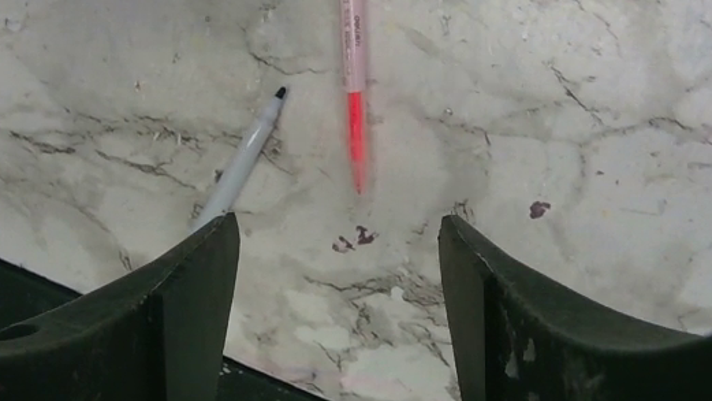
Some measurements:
On which side should I place a label so it sits over the whitish pen at (x=242, y=169), right or left?
[A] right [B] left
B
If the red pen at (x=350, y=17) were turned to face the whitish pen at (x=242, y=169), would it be facing to the right or left in the photo?
[A] right [B] left
B
